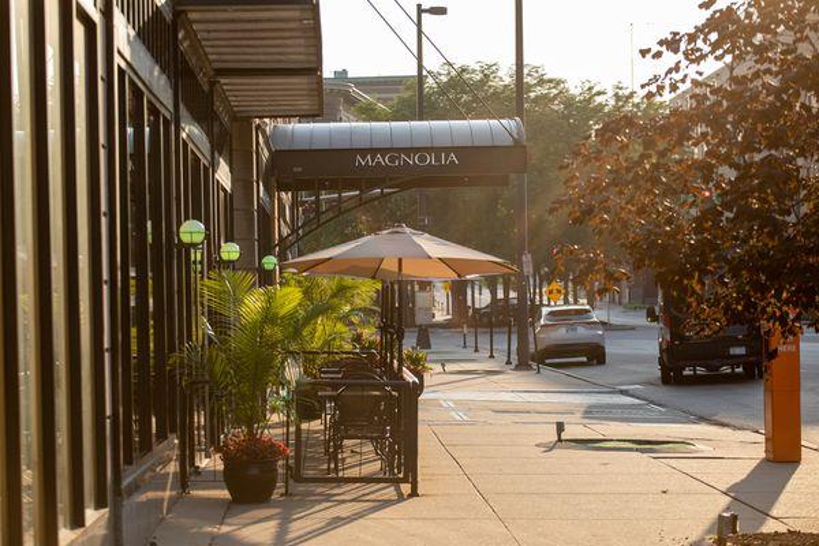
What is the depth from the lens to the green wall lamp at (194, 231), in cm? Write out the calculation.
Edge pixels: (178, 233), (206, 233)
Real span across the line of sight ≈ 21.3 cm
Apparent span = 206 - 178 = 28 px
Focal length ≈ 1440 px
Depth = focal length × real span / apparent span = 1440 × 21.3 / 28 = 1095.4 cm
